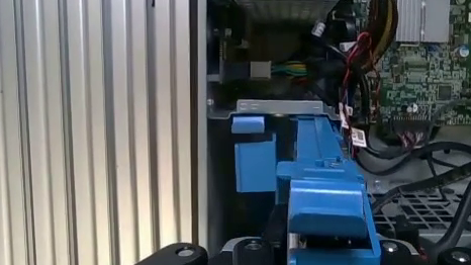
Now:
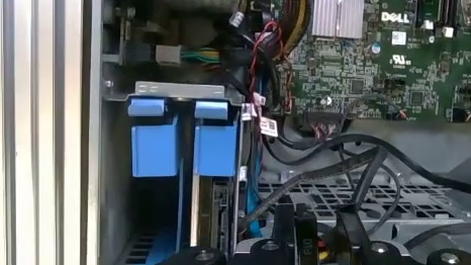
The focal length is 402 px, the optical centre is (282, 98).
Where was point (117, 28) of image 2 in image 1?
[216, 49]
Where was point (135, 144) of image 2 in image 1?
[238, 160]
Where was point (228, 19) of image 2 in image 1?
[311, 30]
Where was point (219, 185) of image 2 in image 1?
hidden
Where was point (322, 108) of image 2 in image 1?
[409, 116]
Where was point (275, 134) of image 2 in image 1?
[364, 144]
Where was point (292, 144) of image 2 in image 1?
[378, 153]
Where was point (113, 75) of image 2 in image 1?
[212, 93]
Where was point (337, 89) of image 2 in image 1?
[423, 96]
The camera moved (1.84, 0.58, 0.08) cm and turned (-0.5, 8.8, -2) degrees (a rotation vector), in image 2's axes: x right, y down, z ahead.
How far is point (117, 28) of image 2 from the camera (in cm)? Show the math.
In image 1: (216, 49)
Lens distortion: small
Corrected for the turn = (216, 49) rotated by (0.5, -8.8, 2) degrees = (152, 40)
Disparity in x = 152 − 117 = 35 px
Pixels from centre = 152 − 282 = -130 px
Depth = (focal length × move right − pixels from centre × move ahead) ÷ disparity = (402 × 1.84 − (-130) × 0.08) ÷ 35 = (739.68 − (-10.4)) ÷ 35 = 750.08 ÷ 35 = 21.4 cm
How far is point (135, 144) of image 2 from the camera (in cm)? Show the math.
In image 1: (238, 160)
Lens distortion: small
Corrected for the turn = (238, 160) rotated by (0.5, -8.8, 2) degrees = (172, 155)
Disparity in x = 172 − 135 = 37 px
Pixels from centre = 172 − 282 = -110 px
Depth = (focal length × move right − pixels from centre × move ahead) ÷ disparity = (402 × 1.84 − (-110) × 0.08) ÷ 37 = (739.68 − (-8.8)) ÷ 37 = 748.48 ÷ 37 = 20.2 cm
